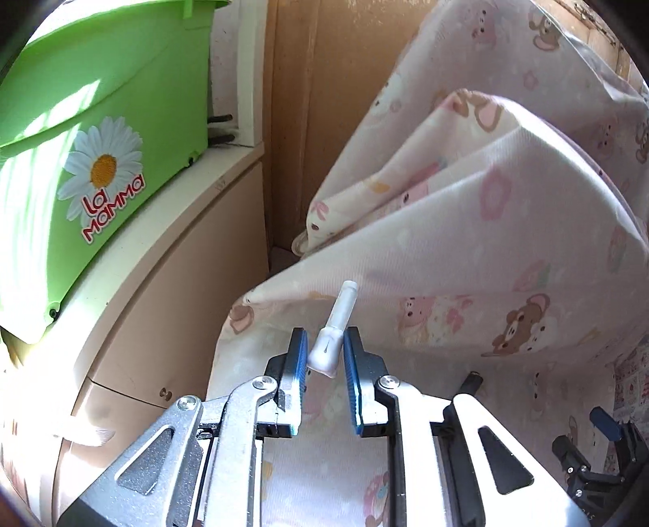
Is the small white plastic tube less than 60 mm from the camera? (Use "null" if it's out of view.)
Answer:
Nope
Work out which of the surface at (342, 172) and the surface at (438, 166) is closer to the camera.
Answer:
The surface at (438, 166)
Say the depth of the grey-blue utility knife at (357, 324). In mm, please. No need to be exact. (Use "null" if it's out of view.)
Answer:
null
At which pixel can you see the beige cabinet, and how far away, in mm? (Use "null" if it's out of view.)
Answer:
(170, 292), 282 mm
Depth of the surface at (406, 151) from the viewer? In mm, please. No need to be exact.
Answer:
Roughly 152 mm
